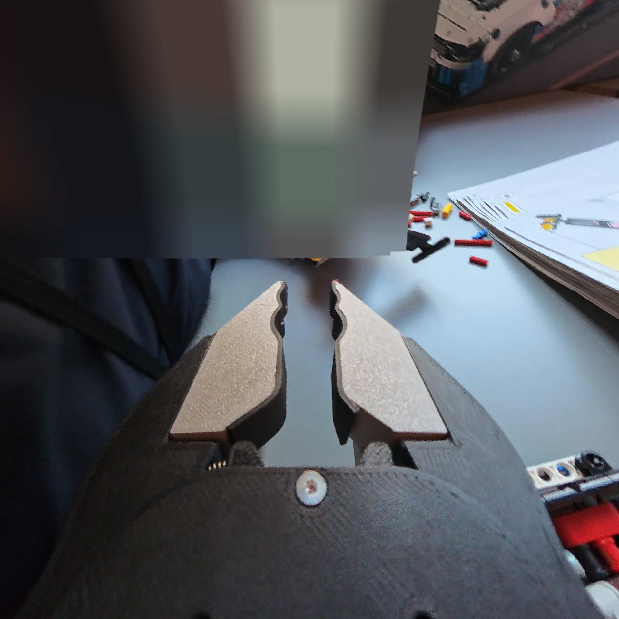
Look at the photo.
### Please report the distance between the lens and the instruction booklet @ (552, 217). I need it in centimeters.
Around 21.9 centimetres.

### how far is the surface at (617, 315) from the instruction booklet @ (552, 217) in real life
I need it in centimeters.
roughly 11.1 centimetres

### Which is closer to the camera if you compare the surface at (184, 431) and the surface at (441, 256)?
Going with the surface at (184, 431).

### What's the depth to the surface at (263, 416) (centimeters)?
I'd say 6.9 centimetres.

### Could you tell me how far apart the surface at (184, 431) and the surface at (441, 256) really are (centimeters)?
About 25.4 centimetres apart.

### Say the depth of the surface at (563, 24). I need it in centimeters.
The surface at (563, 24) sits about 38.2 centimetres away.

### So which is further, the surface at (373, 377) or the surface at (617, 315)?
The surface at (617, 315) lies farther out.

